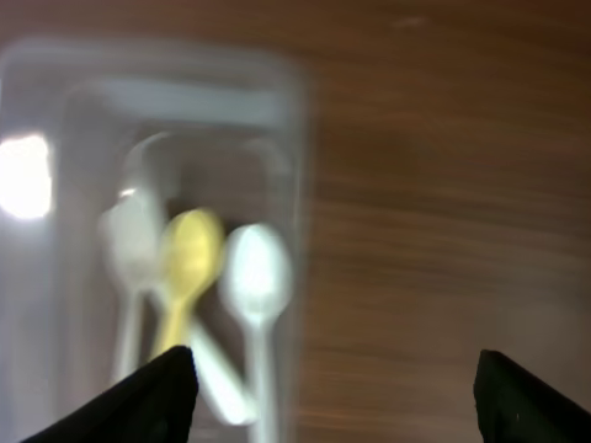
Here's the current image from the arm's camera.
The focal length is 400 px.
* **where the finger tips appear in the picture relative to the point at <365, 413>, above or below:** above
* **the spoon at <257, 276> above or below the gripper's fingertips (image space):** above
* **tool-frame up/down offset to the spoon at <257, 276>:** down 64 millimeters
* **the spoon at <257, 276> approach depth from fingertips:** 140 millimeters
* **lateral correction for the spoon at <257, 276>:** left
